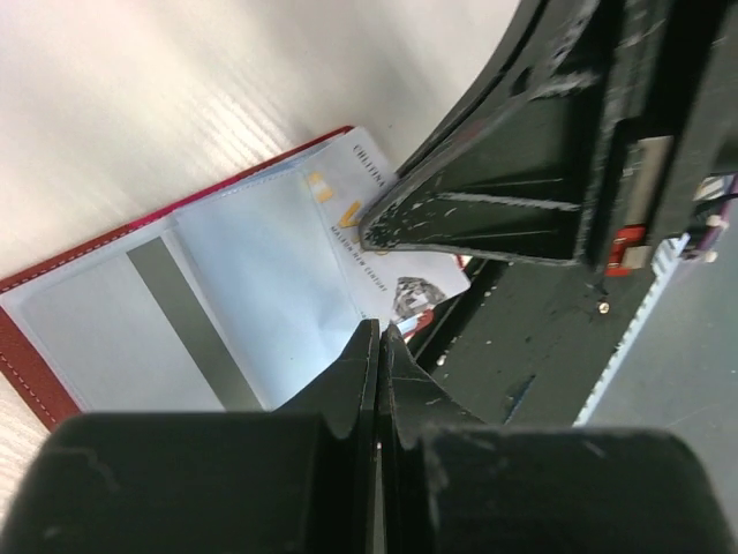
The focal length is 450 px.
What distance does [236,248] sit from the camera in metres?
0.181

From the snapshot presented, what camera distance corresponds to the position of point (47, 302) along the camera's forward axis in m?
0.154

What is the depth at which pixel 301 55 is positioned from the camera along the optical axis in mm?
190

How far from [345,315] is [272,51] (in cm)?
11.6

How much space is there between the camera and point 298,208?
0.629ft

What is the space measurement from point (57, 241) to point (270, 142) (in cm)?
8.6

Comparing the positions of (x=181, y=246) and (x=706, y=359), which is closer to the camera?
(x=181, y=246)

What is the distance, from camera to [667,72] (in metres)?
0.117

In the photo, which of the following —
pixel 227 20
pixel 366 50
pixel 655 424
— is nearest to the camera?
pixel 227 20

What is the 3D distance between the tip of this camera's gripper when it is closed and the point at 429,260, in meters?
0.052

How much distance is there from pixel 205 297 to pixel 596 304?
240 millimetres

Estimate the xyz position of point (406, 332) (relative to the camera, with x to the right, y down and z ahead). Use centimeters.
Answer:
(1.6, 2.7, 22.5)

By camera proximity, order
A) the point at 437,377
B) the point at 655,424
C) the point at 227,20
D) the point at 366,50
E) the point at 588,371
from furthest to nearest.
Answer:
the point at 655,424
the point at 588,371
the point at 437,377
the point at 366,50
the point at 227,20

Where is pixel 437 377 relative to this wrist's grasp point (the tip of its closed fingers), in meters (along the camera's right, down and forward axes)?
(0.032, 0.034, 0.091)

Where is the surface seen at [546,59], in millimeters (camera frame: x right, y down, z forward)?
(46, -58, 119)

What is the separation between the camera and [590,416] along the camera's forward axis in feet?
0.988

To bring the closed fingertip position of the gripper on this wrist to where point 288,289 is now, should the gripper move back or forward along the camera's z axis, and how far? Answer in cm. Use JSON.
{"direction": "forward", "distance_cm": 4.4}

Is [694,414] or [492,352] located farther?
[694,414]

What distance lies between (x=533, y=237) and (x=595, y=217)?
25 millimetres

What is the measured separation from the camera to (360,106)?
8.07 inches

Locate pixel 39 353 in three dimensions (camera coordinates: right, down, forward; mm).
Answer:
(-116, 26, 155)

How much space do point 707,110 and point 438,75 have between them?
0.450ft

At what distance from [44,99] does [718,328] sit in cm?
47.8

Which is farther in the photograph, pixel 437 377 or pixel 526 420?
pixel 526 420

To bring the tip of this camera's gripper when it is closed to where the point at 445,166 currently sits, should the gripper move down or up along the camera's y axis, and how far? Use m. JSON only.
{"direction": "up", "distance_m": 0.056}

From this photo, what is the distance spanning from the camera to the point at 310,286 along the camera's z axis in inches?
7.79

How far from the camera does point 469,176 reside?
0.152 m
